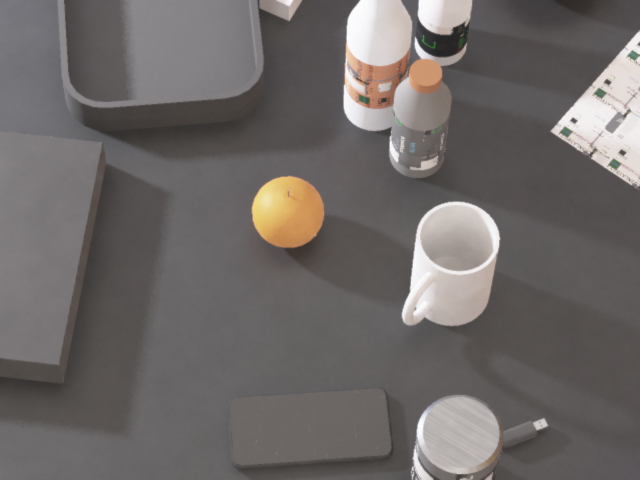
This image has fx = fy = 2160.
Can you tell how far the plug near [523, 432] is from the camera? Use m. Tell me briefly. The plug near [523, 432] is at a depth of 1.95 m.
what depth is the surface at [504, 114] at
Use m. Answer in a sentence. The distance from the camera to the surface at [504, 114] comes out to 2.13 m.
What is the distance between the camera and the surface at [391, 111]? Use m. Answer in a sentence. The distance between the lens and the surface at [391, 111] is 2.09 m.
